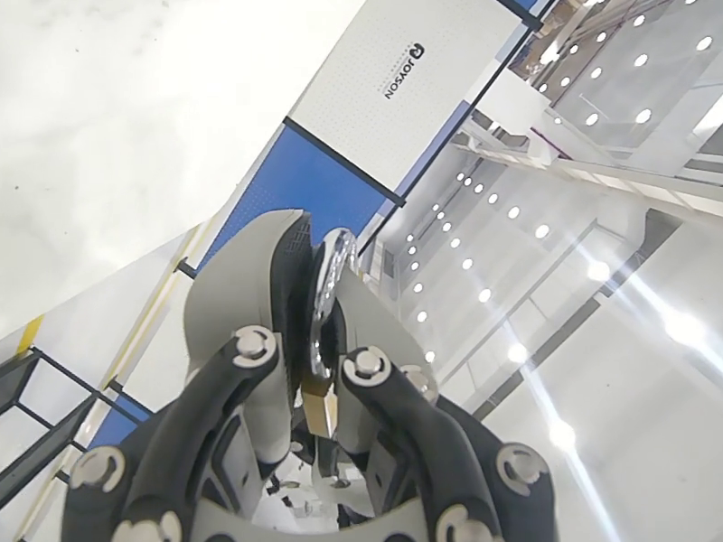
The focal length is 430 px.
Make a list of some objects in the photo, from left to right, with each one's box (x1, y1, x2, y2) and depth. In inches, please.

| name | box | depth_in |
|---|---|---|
| blue partition panel | [89, 393, 153, 449] | 186.7 |
| blue partition panel | [201, 128, 385, 266] | 133.0 |

